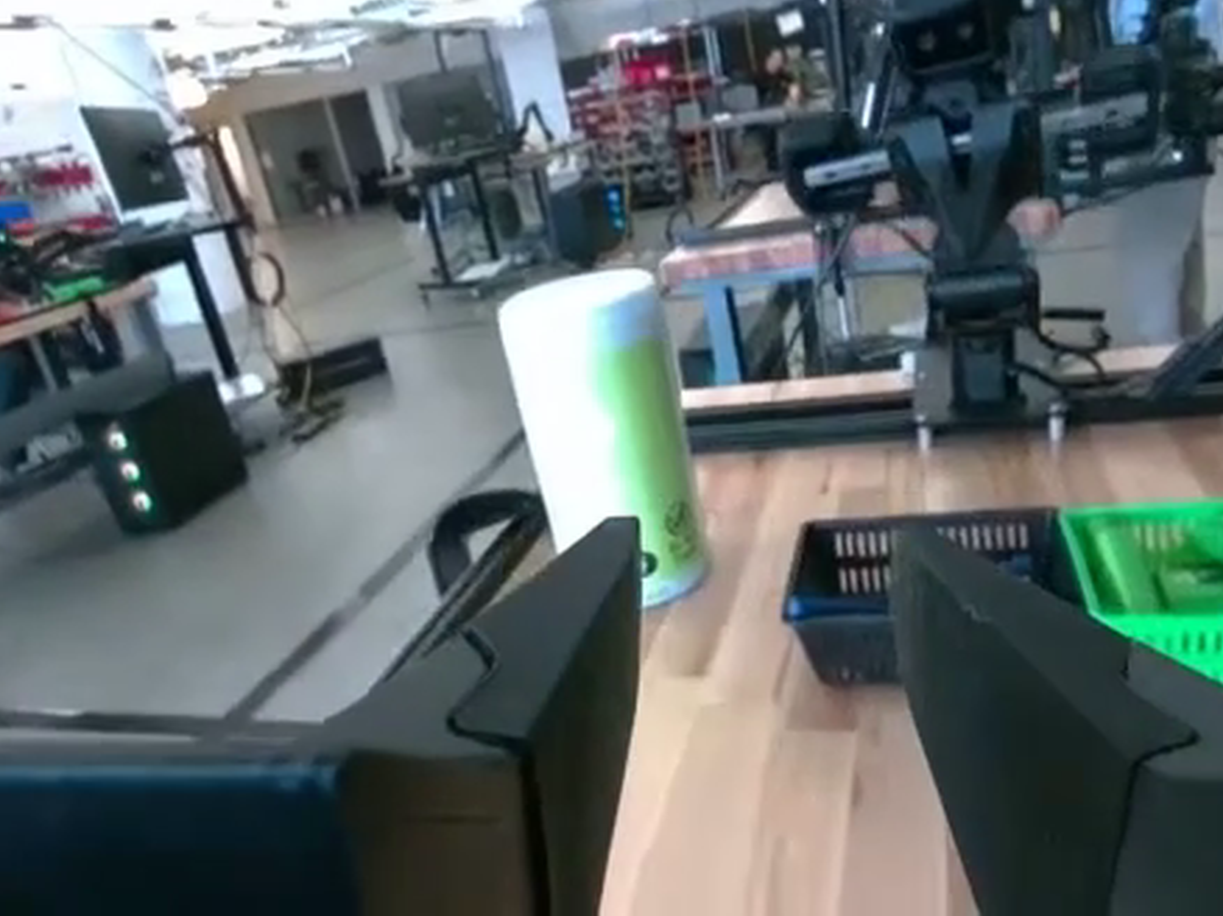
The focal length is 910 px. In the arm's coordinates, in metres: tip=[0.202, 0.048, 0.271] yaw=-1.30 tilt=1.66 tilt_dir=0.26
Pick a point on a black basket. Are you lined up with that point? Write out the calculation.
Black basket: at (833, 610)
Going straight down, the gripper lands: below the picture
Offset right in the picture: about 0.034 m
Offset up in the picture: about 0.348 m
Picture right, in the arm's axes = (cos(yaw), sin(yaw)) = (cos(-1.30), sin(-1.30)) = (0.267, -0.964)
Picture up, in the arm's axes = (-sin(yaw), cos(yaw)) = (0.964, 0.267)
Move = offset right * picture right + offset up * picture up = 0.034 * (0.267, -0.964) + 0.348 * (0.964, 0.267) = (0.345, 0.060) m
Target = tip + move = (0.202, 0.048) + (0.345, 0.060) = (0.547, 0.108) m
Length of the move = sqrt(0.345^2 + 0.060^2) = 0.350 m
Lined up (within 0.02 m)? 0.350 >= 0.02, so no
